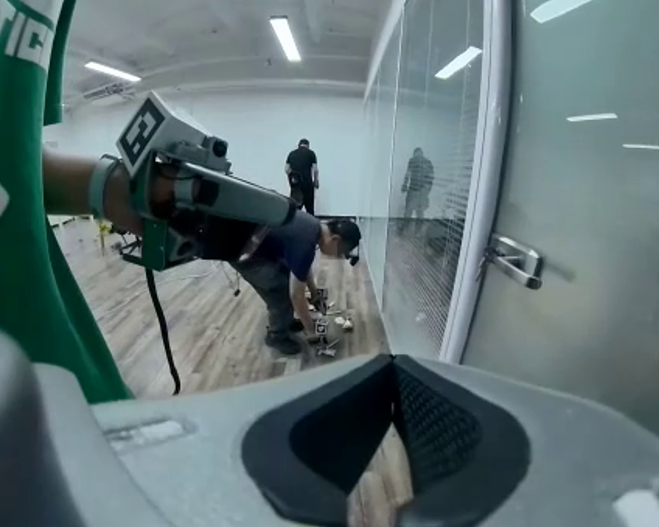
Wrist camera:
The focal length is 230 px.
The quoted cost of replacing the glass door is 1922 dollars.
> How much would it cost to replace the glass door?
1922 dollars
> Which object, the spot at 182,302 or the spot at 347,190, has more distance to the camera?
The spot at 347,190
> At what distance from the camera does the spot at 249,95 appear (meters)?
Roughly 3.86 m
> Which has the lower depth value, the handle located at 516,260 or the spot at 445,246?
The handle located at 516,260
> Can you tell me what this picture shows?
A person bends down toward items on a wood-look floor while another person stands farther back, seen past a dark gripper and someone in green wearing a device on their arm.
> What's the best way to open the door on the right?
Grip its metal handle
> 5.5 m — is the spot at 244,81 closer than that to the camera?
Yep
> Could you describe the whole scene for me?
This is a bright indoor room with white walls, ceiling lights and a wood-look floor, with glass panels and a door along the right side. One person in a cap is bending over some items on the floor, and another in dark clothes stands near the back wall. In the foreground are a dark gripper and the arm of someone in green, with a device bearing a black-and-white marker attached to it.
